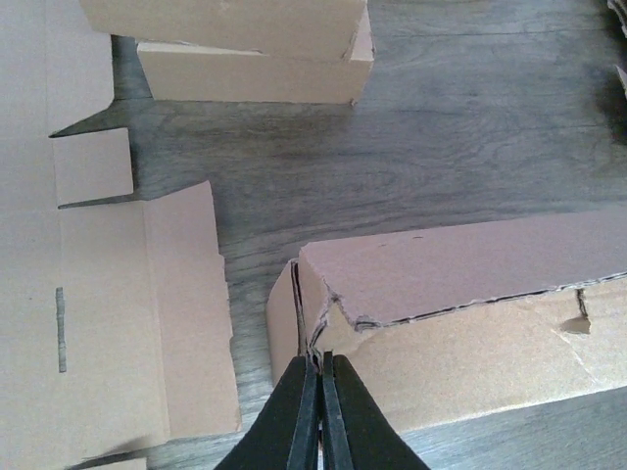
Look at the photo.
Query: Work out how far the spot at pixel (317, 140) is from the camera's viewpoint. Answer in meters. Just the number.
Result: 0.348
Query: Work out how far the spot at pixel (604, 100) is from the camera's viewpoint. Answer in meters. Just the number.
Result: 0.425
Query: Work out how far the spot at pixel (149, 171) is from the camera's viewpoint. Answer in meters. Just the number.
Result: 0.313
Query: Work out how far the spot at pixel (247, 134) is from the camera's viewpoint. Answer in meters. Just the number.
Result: 0.337
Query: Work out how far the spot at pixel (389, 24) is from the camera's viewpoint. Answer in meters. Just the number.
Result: 0.400
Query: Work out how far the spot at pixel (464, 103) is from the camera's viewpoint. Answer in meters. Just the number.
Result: 0.390
